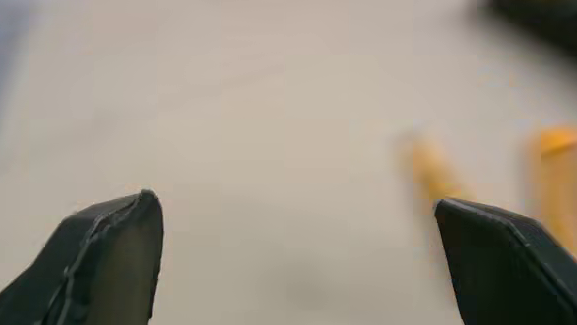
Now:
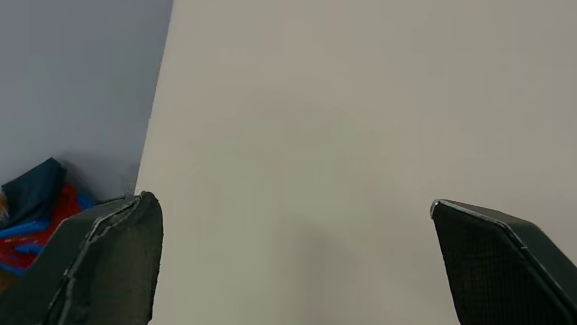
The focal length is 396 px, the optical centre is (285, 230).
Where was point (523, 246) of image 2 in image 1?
on the gripper
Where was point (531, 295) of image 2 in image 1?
on the gripper
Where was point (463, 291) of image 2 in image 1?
on the gripper
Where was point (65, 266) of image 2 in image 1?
on the gripper
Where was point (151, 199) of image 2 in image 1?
on the gripper
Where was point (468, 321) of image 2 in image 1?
on the gripper
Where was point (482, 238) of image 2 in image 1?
on the gripper
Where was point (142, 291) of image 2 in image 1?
on the gripper
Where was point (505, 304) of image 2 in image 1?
on the gripper
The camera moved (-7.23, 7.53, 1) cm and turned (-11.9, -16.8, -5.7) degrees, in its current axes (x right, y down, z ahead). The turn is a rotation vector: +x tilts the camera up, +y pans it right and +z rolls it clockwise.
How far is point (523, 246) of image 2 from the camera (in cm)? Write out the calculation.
Match in image 1: it moves with the camera, so can't triangulate
Depth ~ 6.7 cm
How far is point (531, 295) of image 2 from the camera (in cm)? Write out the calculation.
Match in image 1: it moves with the camera, so can't triangulate
Depth ~ 6.3 cm
